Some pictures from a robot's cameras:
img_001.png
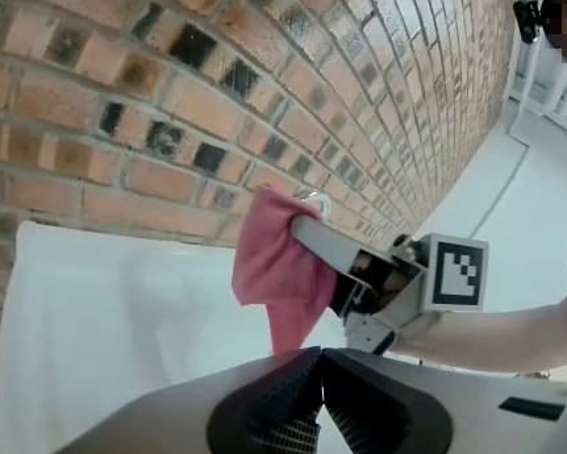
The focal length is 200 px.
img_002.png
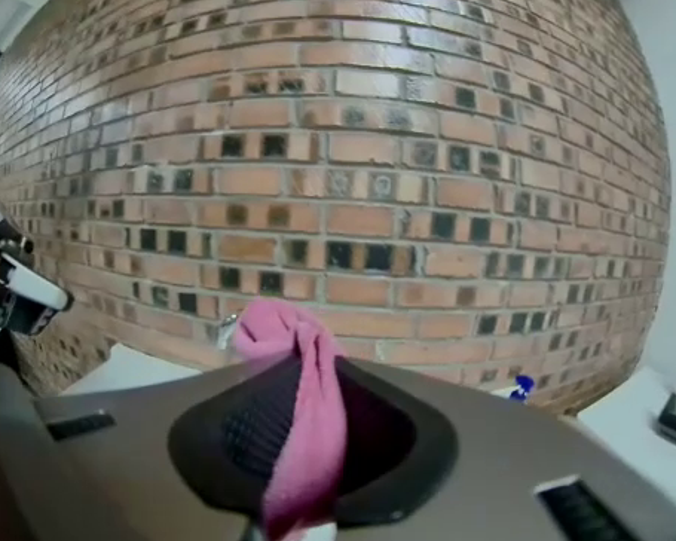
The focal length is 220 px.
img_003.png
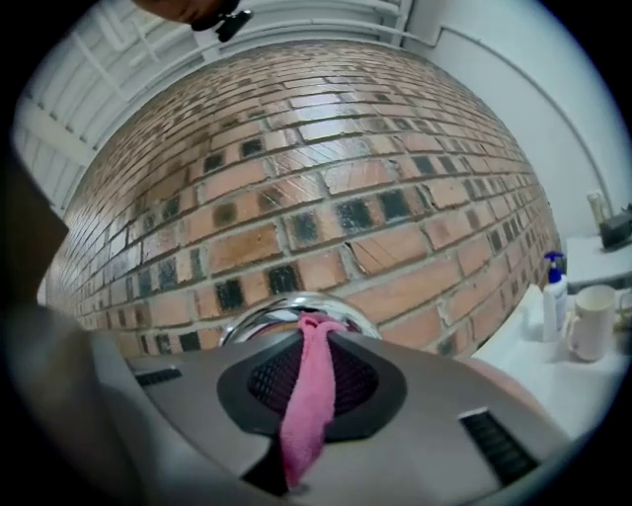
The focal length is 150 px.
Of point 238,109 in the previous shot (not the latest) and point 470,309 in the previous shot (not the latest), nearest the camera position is point 238,109 in the previous shot (not the latest).
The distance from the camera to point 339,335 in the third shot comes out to 9 cm.
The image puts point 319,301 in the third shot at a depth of 11 cm.
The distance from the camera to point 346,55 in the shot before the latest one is 30 cm.
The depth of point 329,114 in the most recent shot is 25 cm.
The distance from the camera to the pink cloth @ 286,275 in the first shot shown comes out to 20 cm.
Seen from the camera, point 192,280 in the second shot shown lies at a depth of 39 cm.
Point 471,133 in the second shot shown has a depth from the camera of 34 cm.
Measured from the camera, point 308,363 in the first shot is 8 cm away.
